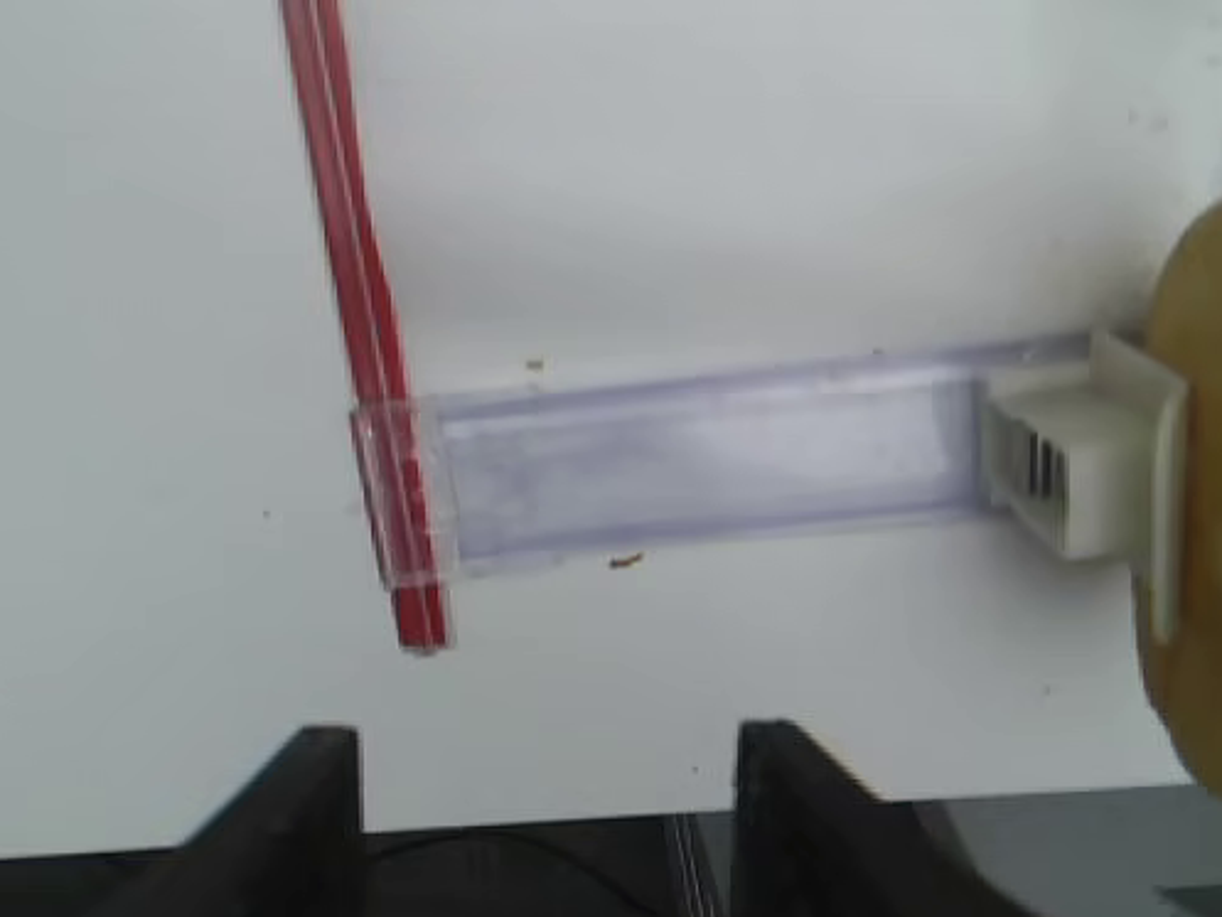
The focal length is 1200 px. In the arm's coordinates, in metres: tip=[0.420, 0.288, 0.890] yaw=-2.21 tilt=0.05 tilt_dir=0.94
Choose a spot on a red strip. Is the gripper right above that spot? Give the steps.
Red strip: at (318, 47)
Where the gripper would land: (572, 439)
Error right in the picture ≈ -0.045 m
Error up in the picture ≈ 0.072 m
Picture right, in the arm's axes = (cos(yaw), sin(yaw)) = (cos(-2.21), sin(-2.21)) = (-0.597, -0.803)
Picture up, in the arm's axes = (-sin(yaw), cos(yaw)) = (0.803, -0.597)
Move = error right × picture right + error up × picture up = -0.045 × (-0.597, -0.803) + 0.072 × (0.803, -0.597) = (0.085, -0.007) m
Goal = tip + move = (0.420, 0.288) + (0.085, -0.007) = (0.505, 0.281) m
Length of the move = √(0.085² + (-0.007)²) = 0.085 m
Lined up (within 0.02 m)? 0.085 ≥ 0.02, so no
